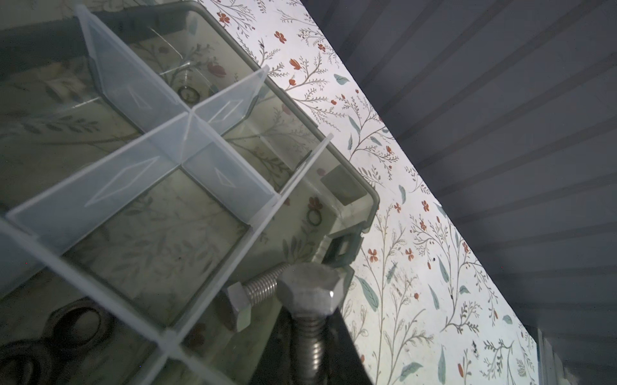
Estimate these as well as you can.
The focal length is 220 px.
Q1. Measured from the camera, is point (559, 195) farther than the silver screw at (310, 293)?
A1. yes

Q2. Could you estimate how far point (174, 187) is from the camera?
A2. Point (174, 187) sits about 14.5 centimetres away.

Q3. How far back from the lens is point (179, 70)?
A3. Depth: 17.8 centimetres.

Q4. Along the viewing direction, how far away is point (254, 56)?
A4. The depth is 23.9 centimetres.

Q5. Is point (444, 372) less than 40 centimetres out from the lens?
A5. yes

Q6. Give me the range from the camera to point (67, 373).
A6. Somewhere near 9.5 centimetres.

